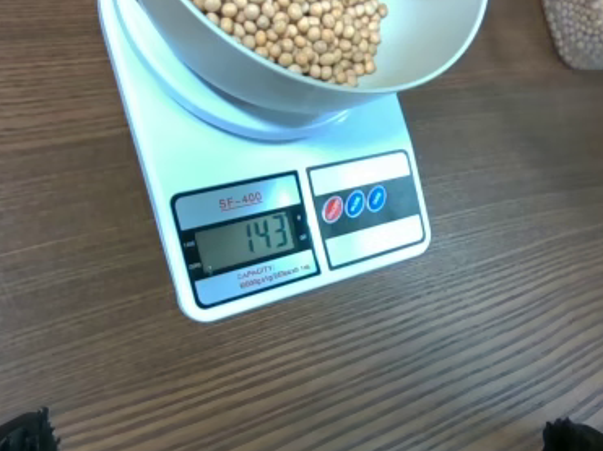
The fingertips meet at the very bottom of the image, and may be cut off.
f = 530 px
Question: How far in front of the end effector tip, along its axis, is the scale at (288, 195) in m?
Answer: Roughly 0.186m

Question: What is the lateral distance, with direction, from the gripper tips to the scale at (288, 195) in m?
Answer: Left by 0.013m

